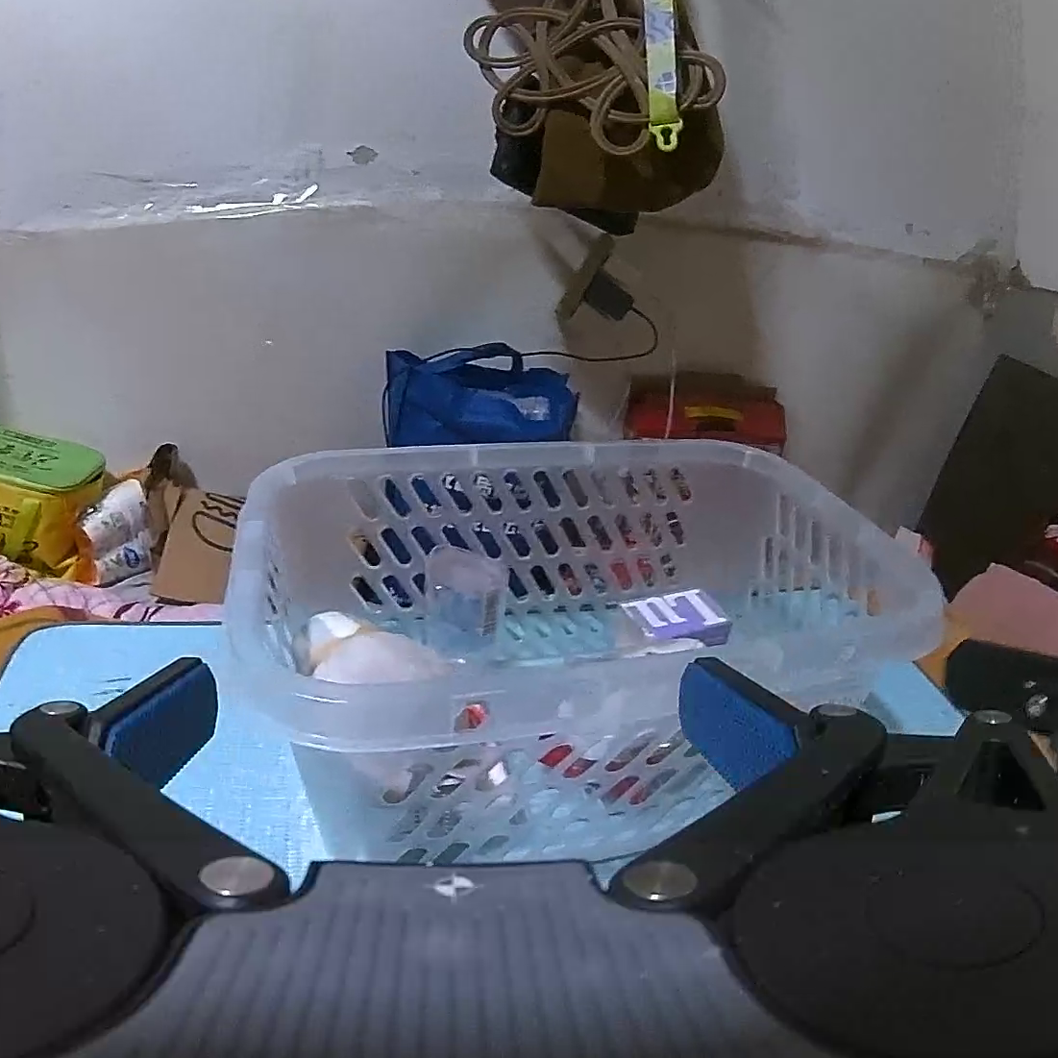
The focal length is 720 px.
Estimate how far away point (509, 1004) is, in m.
0.04
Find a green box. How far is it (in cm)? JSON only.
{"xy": [17, 472], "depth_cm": 91.4}
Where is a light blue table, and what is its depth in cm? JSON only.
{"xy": [81, 665], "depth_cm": 38.0}
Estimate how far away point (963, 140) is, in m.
0.90
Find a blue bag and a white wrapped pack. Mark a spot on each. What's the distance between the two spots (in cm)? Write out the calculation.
Blue bag: at (476, 397), depth: about 92.7 cm
White wrapped pack: at (369, 654), depth: about 26.2 cm
Difference in the image plane: about 20.4 cm
Depth difference = 92.7 - 26.2 = 66.5 cm
Total distance = sqrt(difference in the image plane^2 + depth difference^2) = sqrt(20.4^2 + 66.5^2) = 69.6 cm
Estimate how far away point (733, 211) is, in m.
0.96
